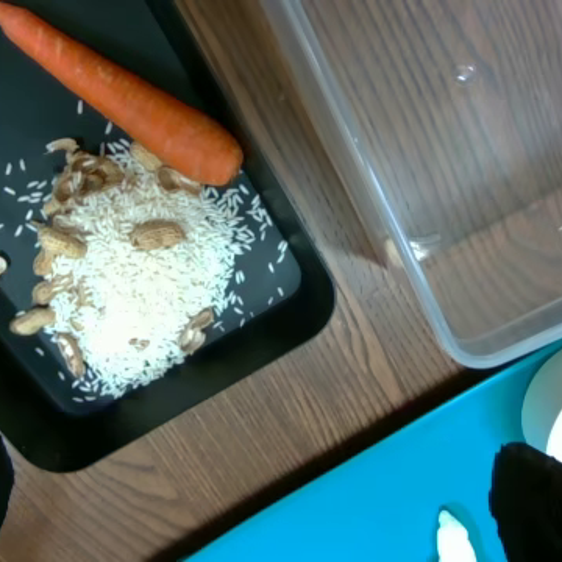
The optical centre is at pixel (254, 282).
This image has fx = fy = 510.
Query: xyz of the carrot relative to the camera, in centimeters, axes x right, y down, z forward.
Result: (-3.2, -6.7, 23.7)
